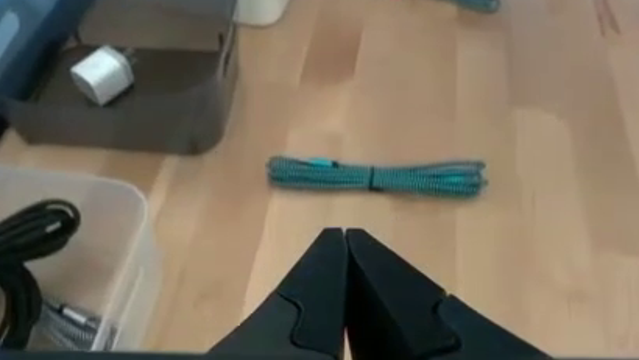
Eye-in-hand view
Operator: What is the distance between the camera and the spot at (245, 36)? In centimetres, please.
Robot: 50
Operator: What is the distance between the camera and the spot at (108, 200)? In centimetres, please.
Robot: 32
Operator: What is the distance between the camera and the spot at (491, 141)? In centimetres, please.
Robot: 43
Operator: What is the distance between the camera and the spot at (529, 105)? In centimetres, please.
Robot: 45
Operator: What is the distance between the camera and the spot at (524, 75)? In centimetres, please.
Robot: 47
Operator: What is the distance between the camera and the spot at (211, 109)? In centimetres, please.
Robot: 38
